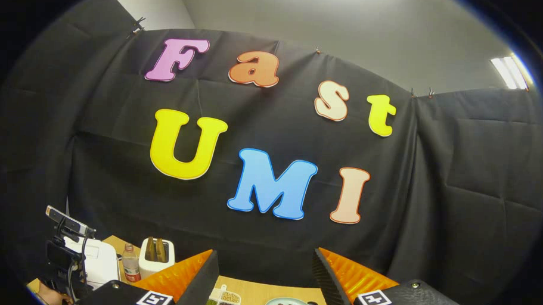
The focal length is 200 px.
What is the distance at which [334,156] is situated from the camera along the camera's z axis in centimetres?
86.8

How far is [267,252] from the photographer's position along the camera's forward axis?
778mm

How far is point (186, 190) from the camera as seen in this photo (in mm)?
749

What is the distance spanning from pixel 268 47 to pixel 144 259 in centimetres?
119.6

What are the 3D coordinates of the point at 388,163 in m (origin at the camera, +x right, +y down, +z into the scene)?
(0.648, 0.051, 0.913)

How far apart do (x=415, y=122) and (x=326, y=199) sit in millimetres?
805

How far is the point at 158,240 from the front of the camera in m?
0.52

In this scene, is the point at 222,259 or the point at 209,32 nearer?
the point at 222,259

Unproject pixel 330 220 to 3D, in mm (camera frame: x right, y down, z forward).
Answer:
(288, 365, 834)

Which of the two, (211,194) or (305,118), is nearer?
(211,194)

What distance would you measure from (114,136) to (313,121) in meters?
0.96

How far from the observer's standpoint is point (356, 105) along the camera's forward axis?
93.0cm

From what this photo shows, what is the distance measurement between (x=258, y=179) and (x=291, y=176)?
0.14 m

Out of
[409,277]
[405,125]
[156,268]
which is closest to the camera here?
[156,268]

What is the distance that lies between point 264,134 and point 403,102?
37.54 inches

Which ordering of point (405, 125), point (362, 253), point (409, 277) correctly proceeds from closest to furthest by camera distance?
point (409, 277), point (362, 253), point (405, 125)

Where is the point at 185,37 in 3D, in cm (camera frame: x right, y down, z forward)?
(-46.1, -75.1, 80.3)

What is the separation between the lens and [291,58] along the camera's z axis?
0.90m

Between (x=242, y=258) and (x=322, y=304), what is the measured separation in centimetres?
45.3

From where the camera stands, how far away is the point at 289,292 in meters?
0.62

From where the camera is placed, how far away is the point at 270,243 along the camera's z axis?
2.578 ft

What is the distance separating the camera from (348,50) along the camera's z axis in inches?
42.00
